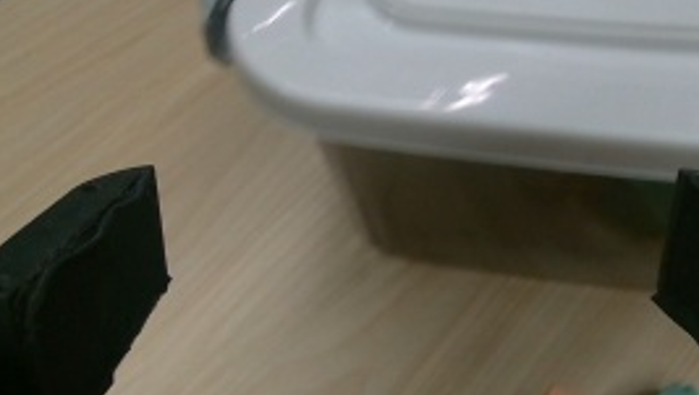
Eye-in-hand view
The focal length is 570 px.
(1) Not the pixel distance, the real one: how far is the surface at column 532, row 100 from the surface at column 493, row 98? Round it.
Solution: 1cm.
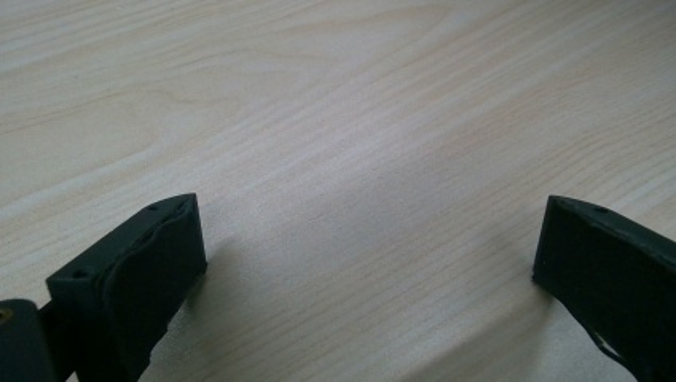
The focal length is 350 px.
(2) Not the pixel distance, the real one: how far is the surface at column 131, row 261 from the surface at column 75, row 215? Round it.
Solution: 6cm.
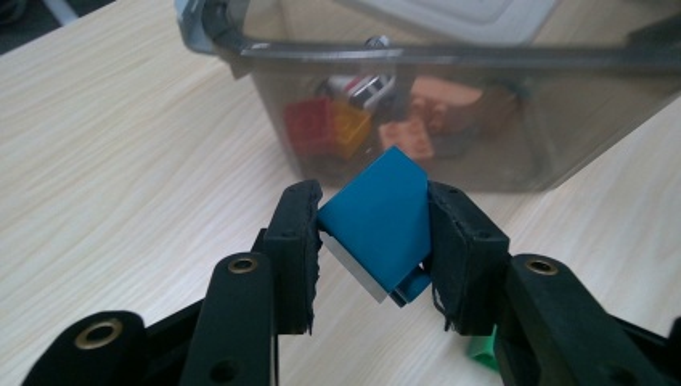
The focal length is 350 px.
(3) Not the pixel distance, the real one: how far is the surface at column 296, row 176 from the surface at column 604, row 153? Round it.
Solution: 23cm.
